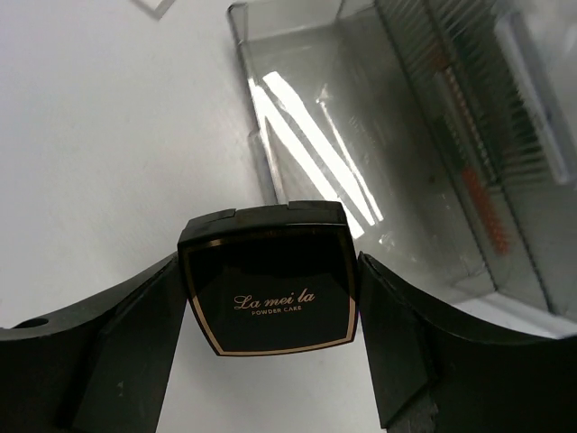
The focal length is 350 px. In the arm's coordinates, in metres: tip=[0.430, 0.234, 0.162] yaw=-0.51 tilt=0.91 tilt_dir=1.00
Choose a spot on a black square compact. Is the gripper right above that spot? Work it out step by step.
Black square compact: pixel (269, 271)
Spot straight below the gripper: (273, 261)
Gap right in the image ≈ -0.002 m
Gap up in the image ≈ -0.002 m
Image right, in the arm's axes = (cos(yaw), sin(yaw)) = (cos(-0.51), sin(-0.51)) = (0.873, -0.488)
Image up, in the arm's axes = (-sin(yaw), cos(yaw)) = (0.488, 0.873)
Move = gap right * image right + gap up * image up = -0.002 * (0.873, -0.488) + (-0.002) * (0.488, 0.873) = (-0.003, -0.001) m
Goal = tip + move = (0.430, 0.234) + (-0.003, -0.001) = (0.427, 0.233) m
Length of the move = sqrt((-0.003)^2 + (-0.001)^2) = 0.003 m
Lined up (within 0.02 m)? 0.003 < 0.02, so yes
